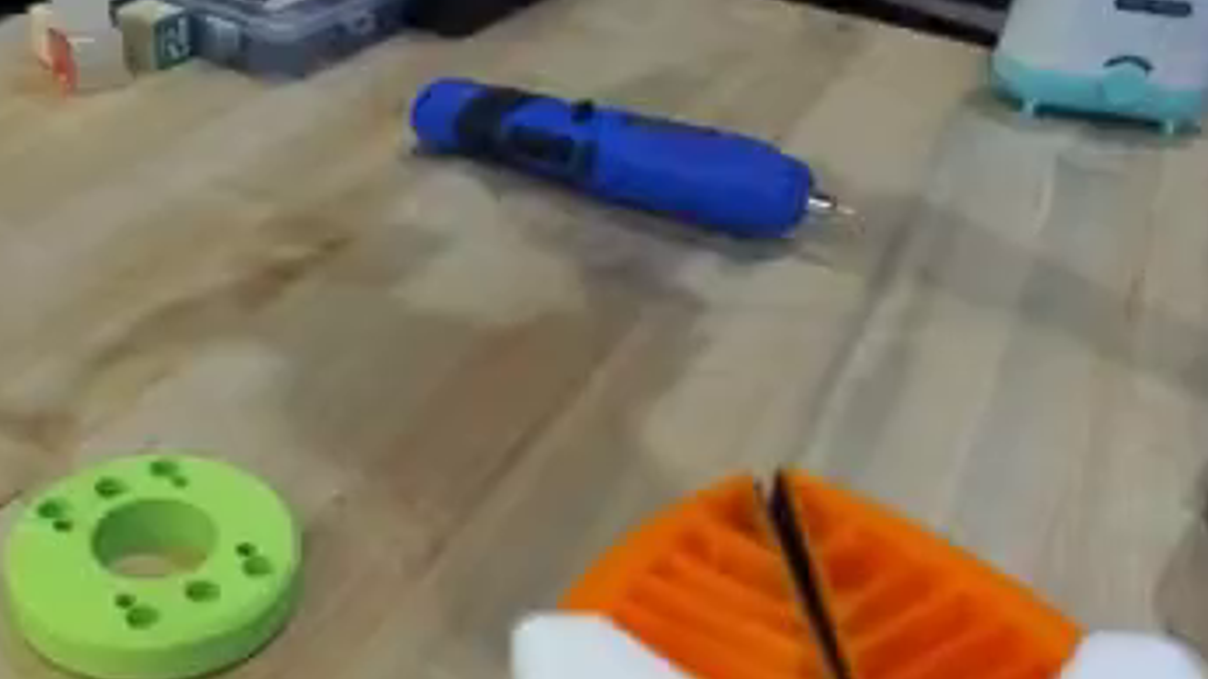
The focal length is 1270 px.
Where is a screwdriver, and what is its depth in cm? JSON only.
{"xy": [695, 173], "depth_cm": 60.3}
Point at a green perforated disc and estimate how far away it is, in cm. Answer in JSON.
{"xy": [159, 540], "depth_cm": 40.7}
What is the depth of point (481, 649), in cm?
39.0
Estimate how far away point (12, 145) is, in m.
0.638
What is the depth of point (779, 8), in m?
0.924
